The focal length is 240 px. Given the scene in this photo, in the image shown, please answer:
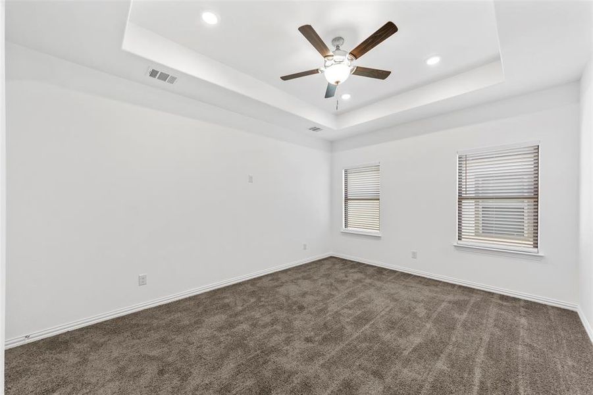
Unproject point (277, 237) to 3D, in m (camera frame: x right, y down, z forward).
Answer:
(-0.35, 0.74, 4.45)

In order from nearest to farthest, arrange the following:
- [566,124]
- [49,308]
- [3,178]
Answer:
[3,178] < [49,308] < [566,124]

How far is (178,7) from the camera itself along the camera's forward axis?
212 cm

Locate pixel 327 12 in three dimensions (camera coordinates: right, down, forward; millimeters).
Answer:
(282, -1689, 2186)

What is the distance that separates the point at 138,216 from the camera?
2.88 metres

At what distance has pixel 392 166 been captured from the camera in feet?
14.8

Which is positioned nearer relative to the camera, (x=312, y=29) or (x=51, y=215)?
(x=312, y=29)

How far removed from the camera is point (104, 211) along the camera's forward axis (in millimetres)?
2658

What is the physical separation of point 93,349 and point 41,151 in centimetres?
192

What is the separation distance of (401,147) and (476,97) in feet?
4.37

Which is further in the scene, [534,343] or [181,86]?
[181,86]

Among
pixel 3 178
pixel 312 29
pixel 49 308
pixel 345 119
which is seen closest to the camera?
pixel 3 178

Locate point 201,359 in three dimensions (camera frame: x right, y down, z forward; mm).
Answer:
(-779, 1325, 1957)

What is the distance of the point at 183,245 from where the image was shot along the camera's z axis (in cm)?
325

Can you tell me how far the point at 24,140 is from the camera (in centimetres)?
224

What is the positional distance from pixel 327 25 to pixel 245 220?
112 inches

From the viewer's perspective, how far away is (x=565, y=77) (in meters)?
2.76

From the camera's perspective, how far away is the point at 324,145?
5.48m

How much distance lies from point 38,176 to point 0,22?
90.7 inches

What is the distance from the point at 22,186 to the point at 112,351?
173 centimetres

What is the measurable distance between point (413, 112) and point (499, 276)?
2680mm

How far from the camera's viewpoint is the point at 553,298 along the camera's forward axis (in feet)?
9.70

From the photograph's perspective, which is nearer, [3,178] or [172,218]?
[3,178]
